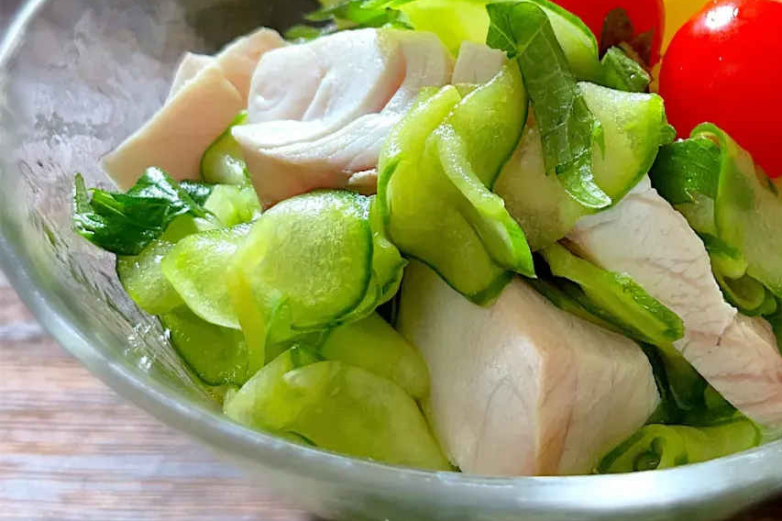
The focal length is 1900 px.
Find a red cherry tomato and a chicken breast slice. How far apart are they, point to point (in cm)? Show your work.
Red cherry tomato: pixel (757, 79), depth ≈ 25.4 cm
Chicken breast slice: pixel (521, 381), depth ≈ 23.6 cm
Gap across the image ≈ 4.9 cm
Depth gap = 25.4 - 23.6 = 1.8 cm
Distance = sqrt(gap across the image^2 + depth gap^2) = sqrt(4.9^2 + 1.8^2) = 5.2 cm
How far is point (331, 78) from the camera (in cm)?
26.9
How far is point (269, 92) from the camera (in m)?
0.275
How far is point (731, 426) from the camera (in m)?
0.251
